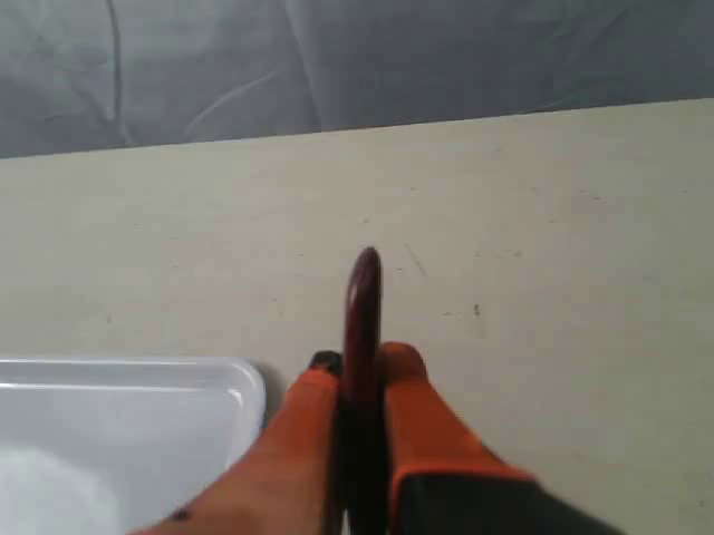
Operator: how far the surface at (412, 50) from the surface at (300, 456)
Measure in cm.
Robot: Around 51.9 cm
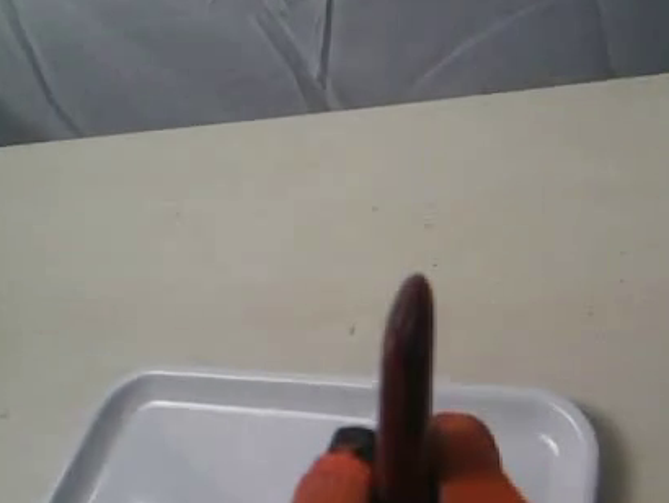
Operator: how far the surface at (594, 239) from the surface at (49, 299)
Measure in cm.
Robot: Around 33.6 cm
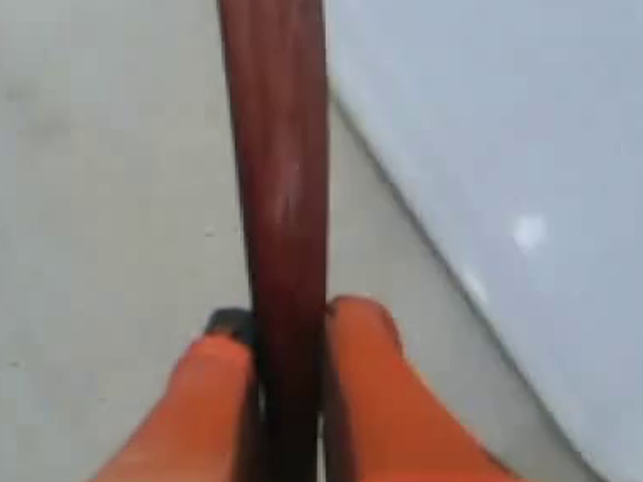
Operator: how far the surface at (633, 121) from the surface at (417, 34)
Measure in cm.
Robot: Around 6.6 cm
